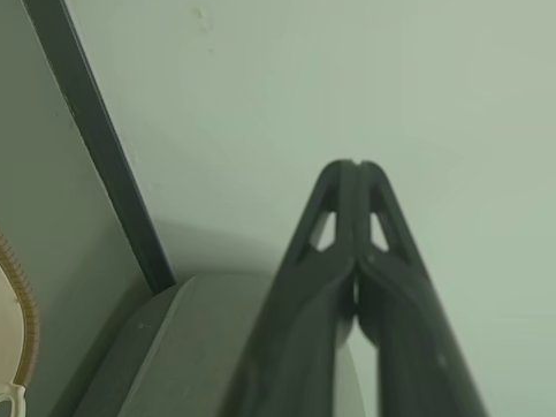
Pixel <252, 230> appears at a camera distance of 78.4 centimetres.
Pixel <177, 260> sits 84.4 centimetres from the camera.
The distance between the lens and pixel <50, 237> is 70.4 centimetres.
The segment joining pixel <50, 237> and pixel <252, 230> has a length of 25.0 centimetres.
Pixel <86, 318> lies at a distance from pixel <487, 198> of about 53.4 centimetres.
The camera depth at pixel <487, 198> is 65.2 centimetres.
The camera is separated from pixel <168, 30> by 63.3 centimetres.
